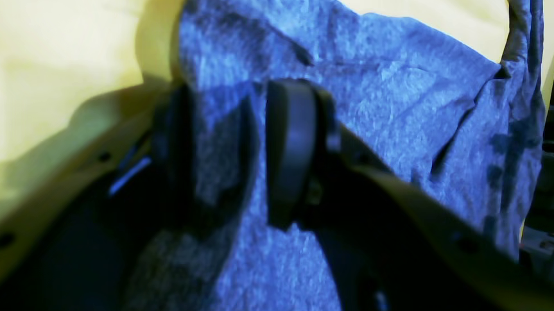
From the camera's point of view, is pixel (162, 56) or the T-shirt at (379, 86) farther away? the T-shirt at (379, 86)
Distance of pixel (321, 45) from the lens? about 6.0 in
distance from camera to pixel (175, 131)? about 3.7 in
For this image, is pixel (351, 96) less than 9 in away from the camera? yep
